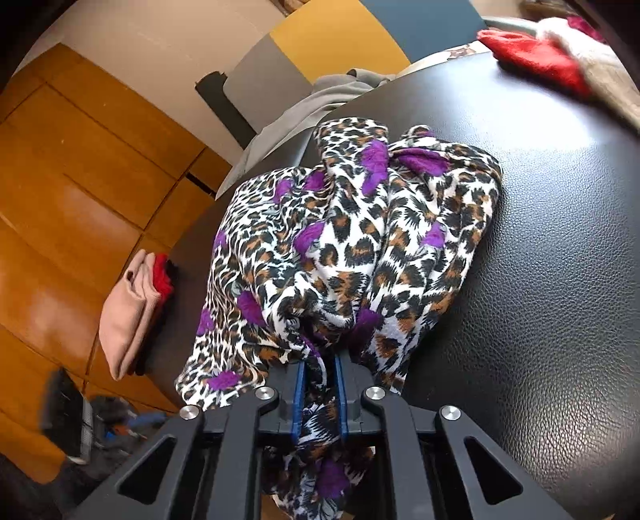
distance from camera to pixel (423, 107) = 10.4 in
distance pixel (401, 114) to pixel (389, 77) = 24.6 in
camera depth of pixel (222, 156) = 55.4 in
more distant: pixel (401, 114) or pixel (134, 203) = pixel (134, 203)
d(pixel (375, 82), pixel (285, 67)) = 15.2 in
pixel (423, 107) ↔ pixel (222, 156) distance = 58.6 in
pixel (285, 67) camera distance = 29.6 in
